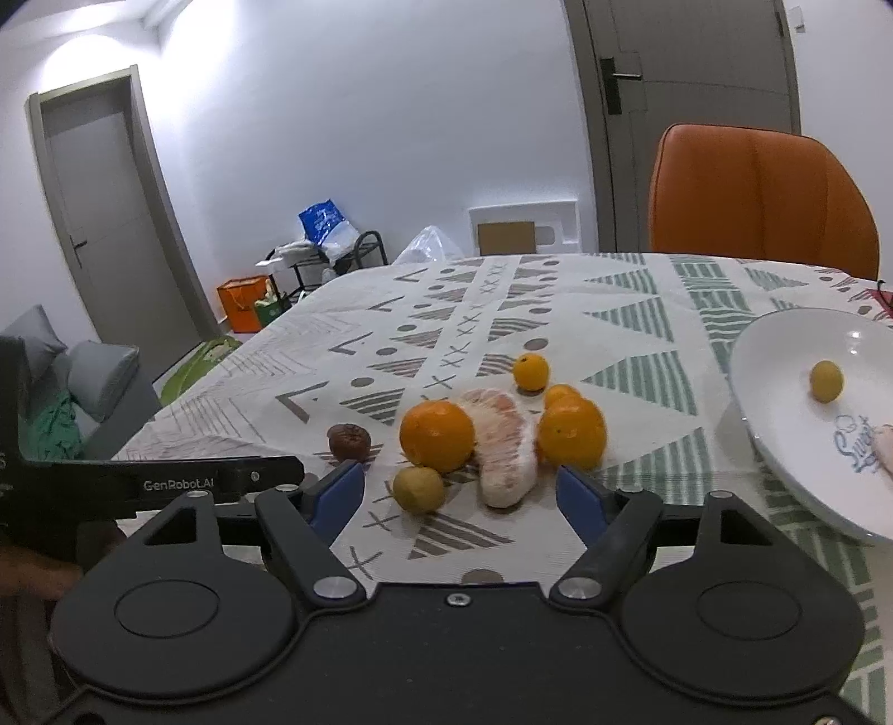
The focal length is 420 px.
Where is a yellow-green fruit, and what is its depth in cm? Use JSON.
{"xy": [419, 492], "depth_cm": 20.2}
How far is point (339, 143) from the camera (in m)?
1.702
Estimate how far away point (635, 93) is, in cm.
119.5
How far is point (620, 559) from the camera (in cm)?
6.3
